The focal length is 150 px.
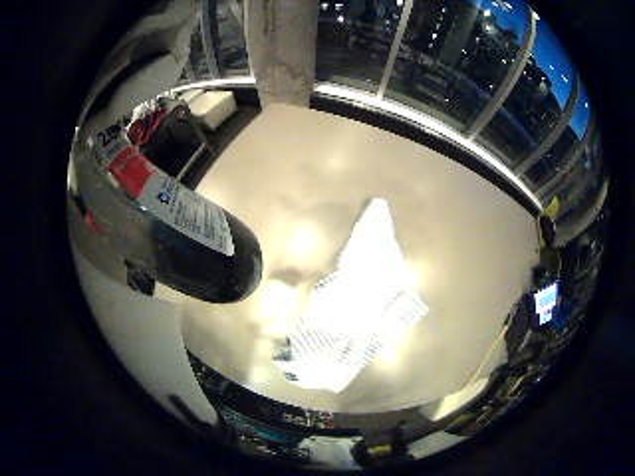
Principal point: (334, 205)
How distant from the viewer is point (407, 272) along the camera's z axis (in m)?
0.333

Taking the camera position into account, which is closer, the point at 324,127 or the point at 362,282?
the point at 362,282

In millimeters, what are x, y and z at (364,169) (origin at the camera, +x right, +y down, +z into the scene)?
(88, -92, 466)

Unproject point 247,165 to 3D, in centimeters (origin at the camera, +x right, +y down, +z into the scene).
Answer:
(-27.8, -10.2, 41.8)

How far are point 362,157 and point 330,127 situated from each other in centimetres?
17.6

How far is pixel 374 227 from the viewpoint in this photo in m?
0.364

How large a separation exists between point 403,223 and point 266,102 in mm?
1670

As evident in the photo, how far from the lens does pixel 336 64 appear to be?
1.534 m

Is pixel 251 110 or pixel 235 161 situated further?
pixel 251 110

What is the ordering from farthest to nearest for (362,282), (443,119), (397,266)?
(443,119)
(397,266)
(362,282)

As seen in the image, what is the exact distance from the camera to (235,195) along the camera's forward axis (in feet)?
1.215

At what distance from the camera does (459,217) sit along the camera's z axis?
0.433 m

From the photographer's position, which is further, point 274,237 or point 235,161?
point 235,161

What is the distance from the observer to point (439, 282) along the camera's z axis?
12.80 inches

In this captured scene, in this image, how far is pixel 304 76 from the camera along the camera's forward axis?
42.97 inches

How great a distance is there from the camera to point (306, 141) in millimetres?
486

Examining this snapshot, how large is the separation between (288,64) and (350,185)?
4.118 ft

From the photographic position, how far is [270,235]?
1.107 ft

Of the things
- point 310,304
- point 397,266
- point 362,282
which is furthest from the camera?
point 397,266

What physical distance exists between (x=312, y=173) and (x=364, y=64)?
8.030 feet

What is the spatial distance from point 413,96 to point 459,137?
0.821 metres

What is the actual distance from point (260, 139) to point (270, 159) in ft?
0.355

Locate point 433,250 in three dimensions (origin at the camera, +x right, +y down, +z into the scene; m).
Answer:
(0.279, 0.151, 0.369)
